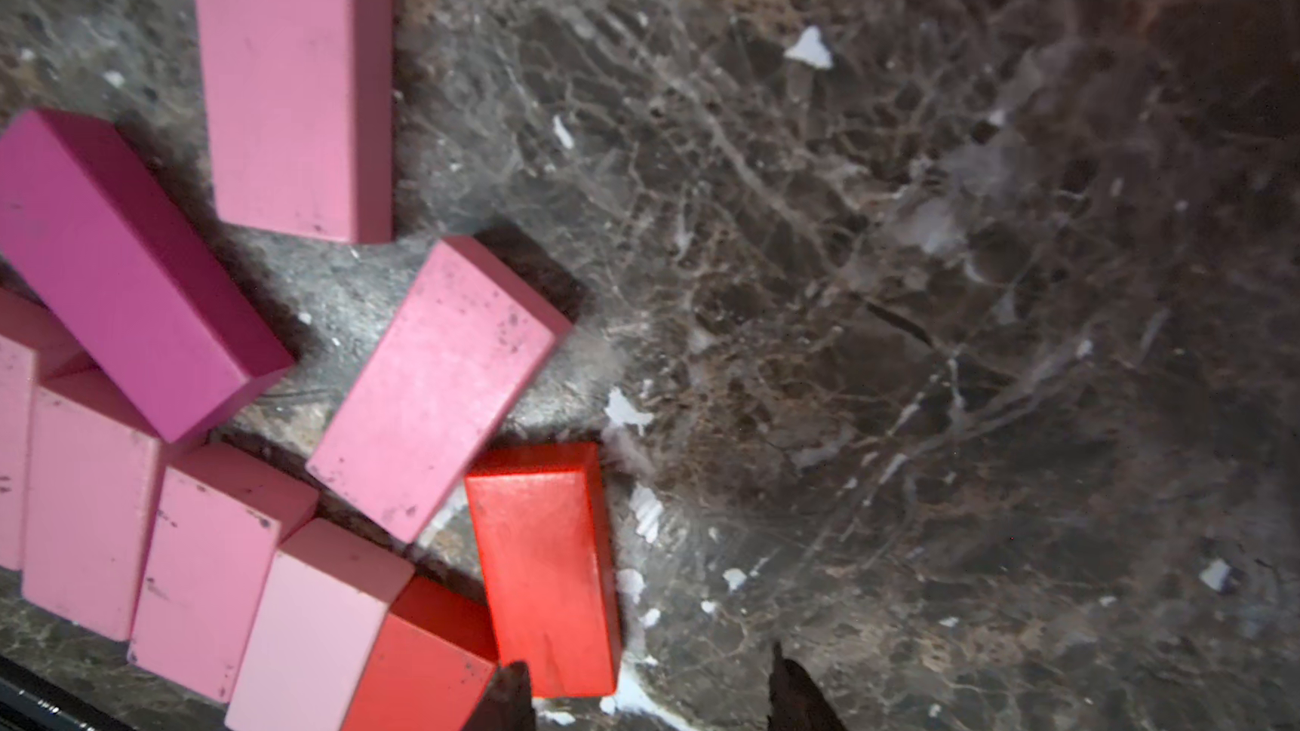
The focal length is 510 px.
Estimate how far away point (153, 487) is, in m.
0.12
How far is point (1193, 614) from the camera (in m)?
0.13
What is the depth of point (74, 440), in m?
0.12
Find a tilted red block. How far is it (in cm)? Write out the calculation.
Pixel: (548, 564)
Opposite edges: (528, 445), (567, 696)
Apparent size = √((567 - 528)² + (696 - 445)²) = 254 px
Physical size ≈ 6.2 cm
Distance from the camera = focal length · physical size / apparent size = 510 · 6.2 / 254 = 12.4 cm
